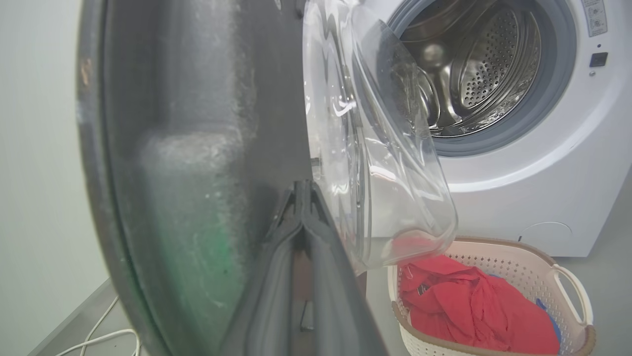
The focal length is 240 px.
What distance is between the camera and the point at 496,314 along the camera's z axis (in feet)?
1.388

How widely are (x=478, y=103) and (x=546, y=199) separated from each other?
38.7 cm

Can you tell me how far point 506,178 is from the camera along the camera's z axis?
0.503 meters

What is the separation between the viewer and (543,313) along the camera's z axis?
0.390 metres

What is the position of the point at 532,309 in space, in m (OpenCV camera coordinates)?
(0.382, 0.241, 0.399)

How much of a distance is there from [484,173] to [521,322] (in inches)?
11.16

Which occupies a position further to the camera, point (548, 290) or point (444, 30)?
point (444, 30)

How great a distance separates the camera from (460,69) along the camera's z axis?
2.419 feet

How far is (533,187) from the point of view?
1.598 ft

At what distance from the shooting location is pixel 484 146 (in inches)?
19.47

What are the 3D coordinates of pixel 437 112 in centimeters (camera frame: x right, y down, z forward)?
(42.4, -20.2, 82.1)

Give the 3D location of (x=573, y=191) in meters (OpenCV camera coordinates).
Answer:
(0.535, 0.041, 0.469)

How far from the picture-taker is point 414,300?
1.604 feet

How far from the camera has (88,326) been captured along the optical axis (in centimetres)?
83.1

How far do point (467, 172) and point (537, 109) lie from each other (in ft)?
0.567

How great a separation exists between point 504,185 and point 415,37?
0.493 m

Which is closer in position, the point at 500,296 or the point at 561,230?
the point at 500,296

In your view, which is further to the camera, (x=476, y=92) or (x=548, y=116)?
(x=476, y=92)

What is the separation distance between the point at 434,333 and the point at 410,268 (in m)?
0.127

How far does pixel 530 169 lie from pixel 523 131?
8.3 cm

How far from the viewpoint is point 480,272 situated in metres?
0.488

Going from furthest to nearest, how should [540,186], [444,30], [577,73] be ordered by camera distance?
[444,30]
[540,186]
[577,73]

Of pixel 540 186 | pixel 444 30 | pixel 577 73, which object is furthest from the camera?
pixel 444 30
